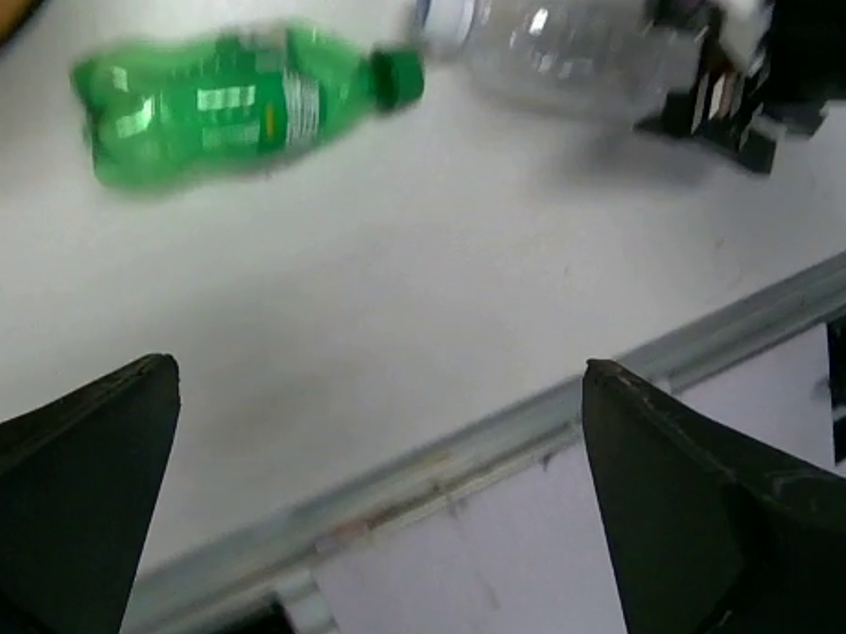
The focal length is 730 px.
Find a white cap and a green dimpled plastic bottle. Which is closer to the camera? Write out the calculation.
White cap: at (446, 0), depth ≈ 36.6 cm
Green dimpled plastic bottle: at (238, 100), depth ≈ 30.2 cm
Depths: 30.2 < 36.6
Closer: green dimpled plastic bottle
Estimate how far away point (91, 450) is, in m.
0.111
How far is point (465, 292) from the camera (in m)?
0.417
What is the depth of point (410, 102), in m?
0.360
